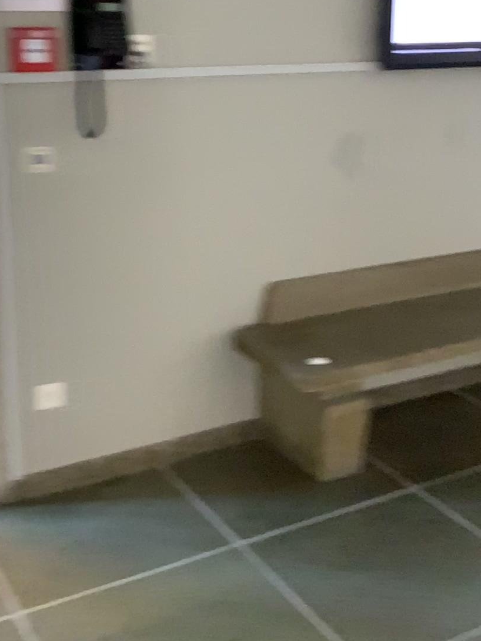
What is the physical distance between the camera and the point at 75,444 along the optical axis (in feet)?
11.1

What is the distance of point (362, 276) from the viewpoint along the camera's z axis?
3.79m

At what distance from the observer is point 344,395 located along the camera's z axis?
3273 millimetres

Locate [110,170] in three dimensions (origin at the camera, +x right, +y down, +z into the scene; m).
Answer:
(-0.44, -0.50, 3.15)

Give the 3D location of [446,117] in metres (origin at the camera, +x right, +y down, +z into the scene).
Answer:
(0.85, -0.83, 3.81)

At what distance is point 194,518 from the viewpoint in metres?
3.13

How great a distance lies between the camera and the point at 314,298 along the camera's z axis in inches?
144

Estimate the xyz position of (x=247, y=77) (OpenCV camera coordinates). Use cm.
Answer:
(3, -86, 330)

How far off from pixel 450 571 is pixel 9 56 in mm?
2047

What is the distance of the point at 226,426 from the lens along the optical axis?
11.9 feet

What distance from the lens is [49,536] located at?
9.98ft

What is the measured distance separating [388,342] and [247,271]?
1.91ft

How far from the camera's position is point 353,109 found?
3579 mm

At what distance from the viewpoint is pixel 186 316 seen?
11.4ft
